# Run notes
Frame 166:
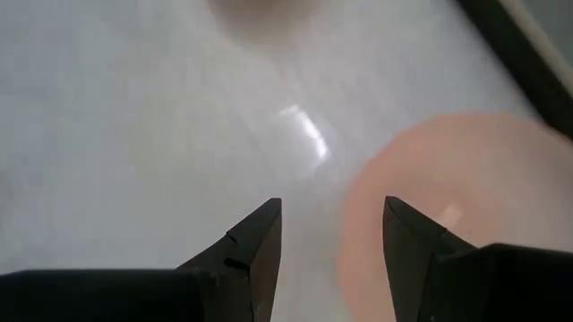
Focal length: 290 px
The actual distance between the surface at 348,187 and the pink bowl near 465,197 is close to 0.087 m.
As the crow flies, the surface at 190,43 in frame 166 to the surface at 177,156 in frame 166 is 0.110 m.
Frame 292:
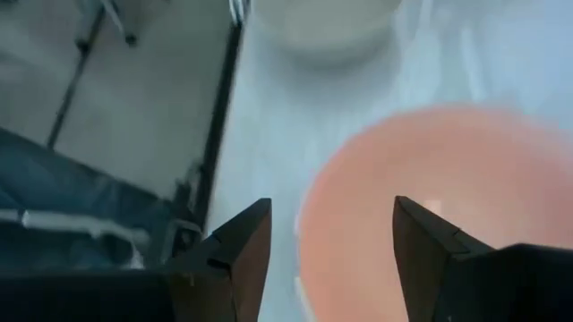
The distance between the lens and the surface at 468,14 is 0.351 m.
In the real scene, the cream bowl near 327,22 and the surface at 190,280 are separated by 0.424 m, point to point.
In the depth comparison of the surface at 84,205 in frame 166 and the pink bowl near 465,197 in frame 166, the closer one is the pink bowl near 465,197 in frame 166.
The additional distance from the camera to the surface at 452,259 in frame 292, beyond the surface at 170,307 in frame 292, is 0.023 m.
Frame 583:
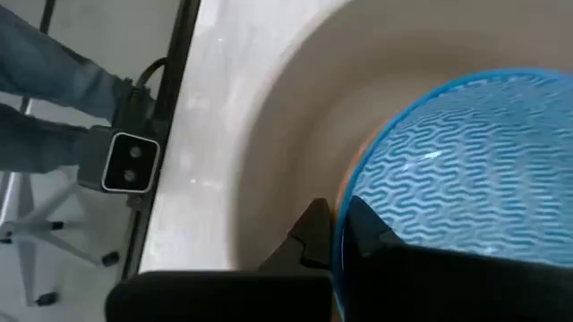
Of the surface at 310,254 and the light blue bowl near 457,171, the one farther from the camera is the light blue bowl near 457,171.
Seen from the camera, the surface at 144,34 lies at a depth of 1.101 m.
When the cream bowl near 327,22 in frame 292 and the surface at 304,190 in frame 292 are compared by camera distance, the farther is the cream bowl near 327,22 in frame 292.
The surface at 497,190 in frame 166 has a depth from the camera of 0.216 m.
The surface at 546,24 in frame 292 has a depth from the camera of 0.319 m.
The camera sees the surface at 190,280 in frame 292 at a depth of 0.042 m.
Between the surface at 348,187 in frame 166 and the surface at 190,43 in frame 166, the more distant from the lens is the surface at 190,43 in frame 166.
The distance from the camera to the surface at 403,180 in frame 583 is 0.140 m.
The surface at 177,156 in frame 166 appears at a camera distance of 0.254 m.
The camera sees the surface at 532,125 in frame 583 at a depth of 0.132 m.
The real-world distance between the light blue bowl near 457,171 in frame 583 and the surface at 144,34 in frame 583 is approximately 1.251 m.
